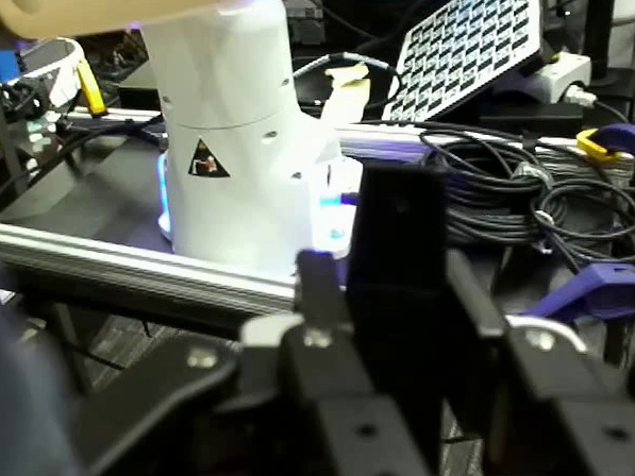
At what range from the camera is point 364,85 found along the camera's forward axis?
100.1cm

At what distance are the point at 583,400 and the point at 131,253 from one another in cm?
63.4

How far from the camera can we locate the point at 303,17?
1.140 m

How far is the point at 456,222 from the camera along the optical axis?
689 millimetres

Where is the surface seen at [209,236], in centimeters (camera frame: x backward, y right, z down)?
(-65.4, -9.2, -0.2)

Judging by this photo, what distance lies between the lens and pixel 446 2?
1074 mm

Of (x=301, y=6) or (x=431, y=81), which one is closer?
(x=431, y=81)

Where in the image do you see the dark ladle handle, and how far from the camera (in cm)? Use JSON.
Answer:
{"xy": [398, 227], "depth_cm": 16.1}

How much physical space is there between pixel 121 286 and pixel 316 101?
0.410 meters

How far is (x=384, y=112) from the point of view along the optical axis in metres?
0.939

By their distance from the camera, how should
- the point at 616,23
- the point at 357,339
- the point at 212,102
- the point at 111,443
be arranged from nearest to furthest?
the point at 111,443 < the point at 357,339 < the point at 212,102 < the point at 616,23

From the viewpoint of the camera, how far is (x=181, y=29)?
1.774 ft

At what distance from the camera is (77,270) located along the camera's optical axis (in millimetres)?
716

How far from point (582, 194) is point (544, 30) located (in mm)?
215

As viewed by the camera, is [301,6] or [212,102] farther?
[301,6]

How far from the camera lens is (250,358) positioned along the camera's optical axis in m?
0.128

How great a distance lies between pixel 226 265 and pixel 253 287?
40 mm

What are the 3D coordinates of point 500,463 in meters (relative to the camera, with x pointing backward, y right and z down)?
(-0.129, 0.029, 0.036)
